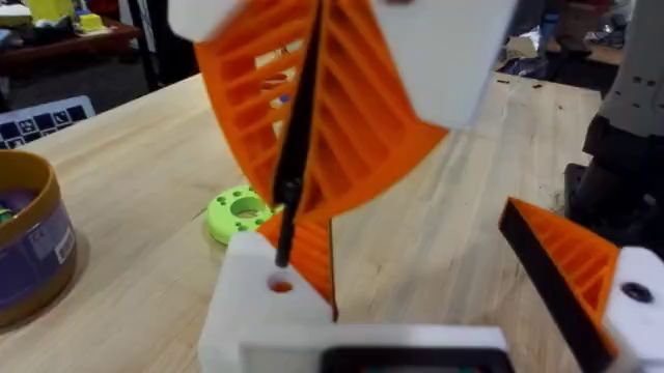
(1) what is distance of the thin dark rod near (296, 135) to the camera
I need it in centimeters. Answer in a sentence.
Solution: The thin dark rod near (296, 135) sits about 13.1 centimeters away.
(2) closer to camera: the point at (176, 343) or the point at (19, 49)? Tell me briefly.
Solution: Closer: the point at (176, 343)
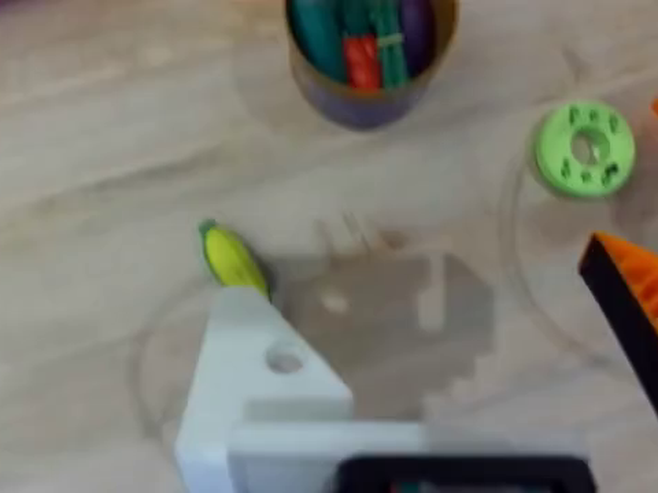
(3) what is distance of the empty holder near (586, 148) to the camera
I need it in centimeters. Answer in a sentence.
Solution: The empty holder near (586, 148) sits about 49.9 centimeters away.
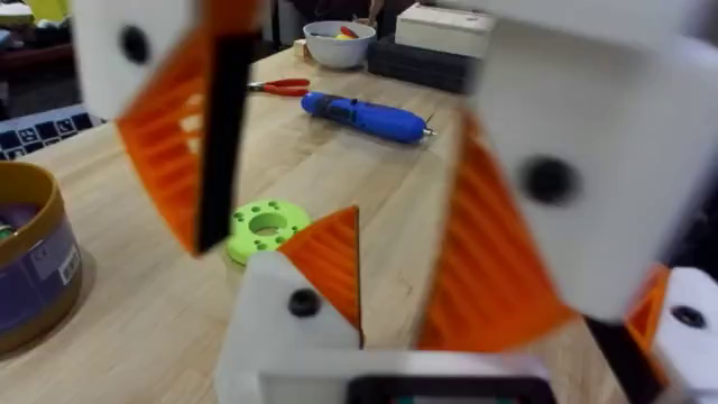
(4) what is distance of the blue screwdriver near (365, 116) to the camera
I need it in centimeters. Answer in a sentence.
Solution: The blue screwdriver near (365, 116) sits about 60.6 centimeters away.
